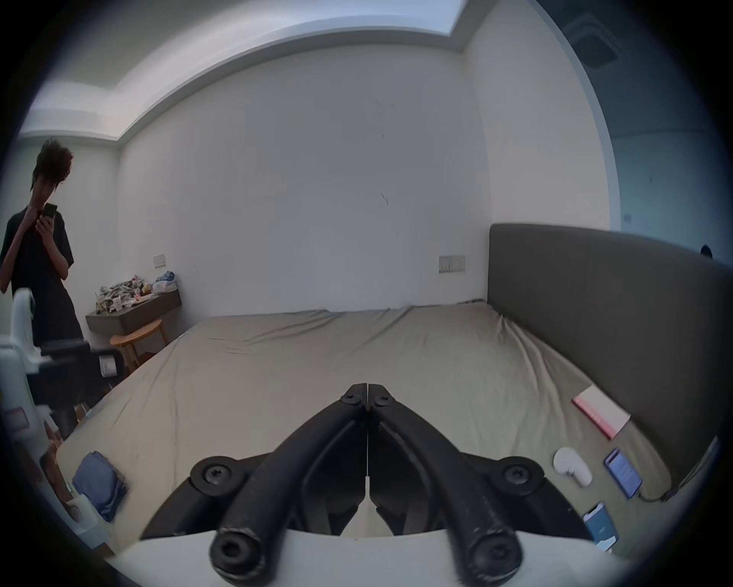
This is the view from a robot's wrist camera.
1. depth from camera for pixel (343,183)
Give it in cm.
It's roughly 114.2 cm from the lens.
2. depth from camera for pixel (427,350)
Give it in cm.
It's roughly 85.5 cm from the lens.
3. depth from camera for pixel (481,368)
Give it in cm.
It's roughly 69.3 cm from the lens.
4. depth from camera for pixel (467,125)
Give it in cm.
It's roughly 100.6 cm from the lens.
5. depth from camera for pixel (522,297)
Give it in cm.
It's roughly 90.3 cm from the lens.
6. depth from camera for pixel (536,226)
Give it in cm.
It's roughly 75.5 cm from the lens.
